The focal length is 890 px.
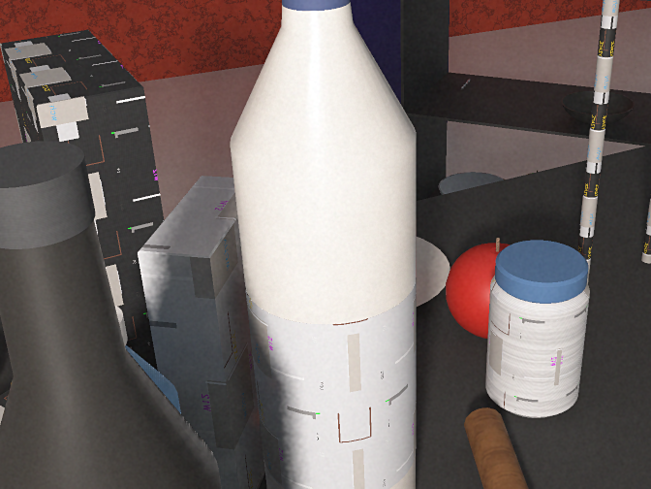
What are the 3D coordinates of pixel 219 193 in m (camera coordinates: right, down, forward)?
(-0.059, -0.028, 0.493)

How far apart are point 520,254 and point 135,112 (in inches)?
10.11

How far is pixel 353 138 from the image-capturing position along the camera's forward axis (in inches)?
15.10

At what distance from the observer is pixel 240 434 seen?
0.50 meters

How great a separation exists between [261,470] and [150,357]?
12.9 cm

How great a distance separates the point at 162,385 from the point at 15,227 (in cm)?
21.6

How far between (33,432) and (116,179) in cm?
32.4

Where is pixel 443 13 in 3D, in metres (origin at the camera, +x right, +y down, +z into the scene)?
(0.240, -0.471, 1.803)

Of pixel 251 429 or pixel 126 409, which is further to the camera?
pixel 251 429

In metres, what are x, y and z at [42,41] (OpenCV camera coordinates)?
(-0.202, -0.144, 0.637)

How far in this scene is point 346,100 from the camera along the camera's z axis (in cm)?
38.3

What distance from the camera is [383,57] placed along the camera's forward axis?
9.122 ft

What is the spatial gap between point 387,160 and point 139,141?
8.58 inches

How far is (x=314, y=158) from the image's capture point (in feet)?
1.25

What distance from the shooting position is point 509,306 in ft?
1.80

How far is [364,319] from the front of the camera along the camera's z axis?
1.384ft

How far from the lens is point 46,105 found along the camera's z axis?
520 millimetres

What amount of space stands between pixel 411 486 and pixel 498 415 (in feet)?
0.28

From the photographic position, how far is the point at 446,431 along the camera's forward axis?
1.901 ft

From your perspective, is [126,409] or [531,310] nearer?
[126,409]
